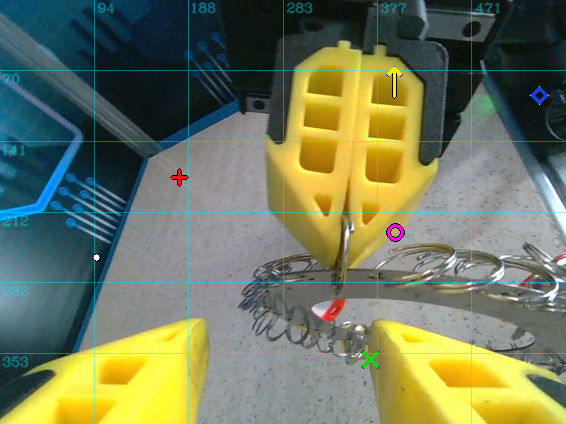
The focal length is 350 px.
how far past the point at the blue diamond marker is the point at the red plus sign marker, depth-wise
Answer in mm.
~364 mm.
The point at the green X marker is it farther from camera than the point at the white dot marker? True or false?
False.
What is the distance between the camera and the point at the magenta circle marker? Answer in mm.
~108 mm.
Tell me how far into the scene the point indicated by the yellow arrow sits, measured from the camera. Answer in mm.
~103 mm.
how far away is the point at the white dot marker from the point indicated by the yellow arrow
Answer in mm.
~759 mm.
